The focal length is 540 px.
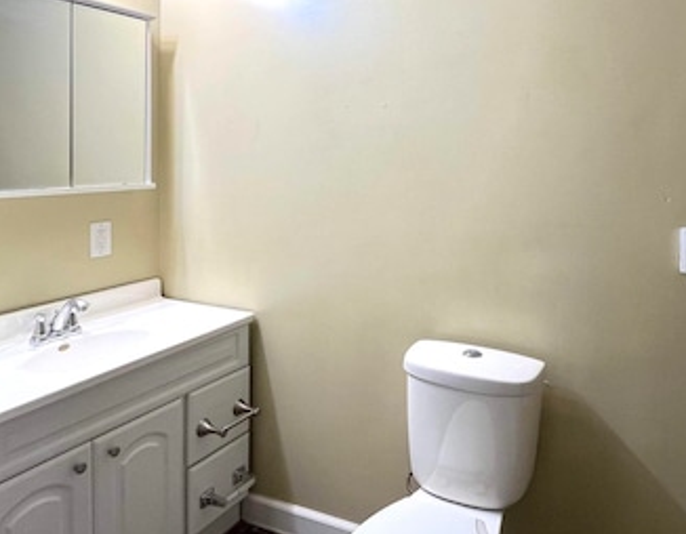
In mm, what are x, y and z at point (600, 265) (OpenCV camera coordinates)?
(721, 0, 1401)

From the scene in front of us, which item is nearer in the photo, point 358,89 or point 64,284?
point 358,89

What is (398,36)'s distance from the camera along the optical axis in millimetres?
1608

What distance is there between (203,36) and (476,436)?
168 cm

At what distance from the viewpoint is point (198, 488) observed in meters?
2.05

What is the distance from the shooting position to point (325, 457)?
6.79 ft

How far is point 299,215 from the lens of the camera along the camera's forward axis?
1.95 metres

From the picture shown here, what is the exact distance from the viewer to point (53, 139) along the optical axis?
6.47 feet

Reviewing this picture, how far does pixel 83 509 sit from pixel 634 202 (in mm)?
1665

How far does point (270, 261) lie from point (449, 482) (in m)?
0.95

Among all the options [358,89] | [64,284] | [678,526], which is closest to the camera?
[678,526]

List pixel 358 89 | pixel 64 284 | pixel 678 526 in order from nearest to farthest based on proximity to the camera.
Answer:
pixel 678 526
pixel 358 89
pixel 64 284

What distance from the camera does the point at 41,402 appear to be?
1.54 meters

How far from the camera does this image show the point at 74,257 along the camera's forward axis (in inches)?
82.7

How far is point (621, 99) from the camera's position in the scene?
128 cm

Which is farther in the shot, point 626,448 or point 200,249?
point 200,249

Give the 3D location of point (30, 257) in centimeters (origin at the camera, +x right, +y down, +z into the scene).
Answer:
(-94, -6, 199)

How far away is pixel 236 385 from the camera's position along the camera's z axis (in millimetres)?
2133

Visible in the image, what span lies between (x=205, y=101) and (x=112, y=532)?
4.47 ft

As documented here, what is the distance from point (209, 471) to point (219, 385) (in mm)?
275

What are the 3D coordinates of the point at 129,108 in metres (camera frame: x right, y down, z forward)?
(-0.75, -0.60, 2.12)

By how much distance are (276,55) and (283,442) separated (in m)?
1.38
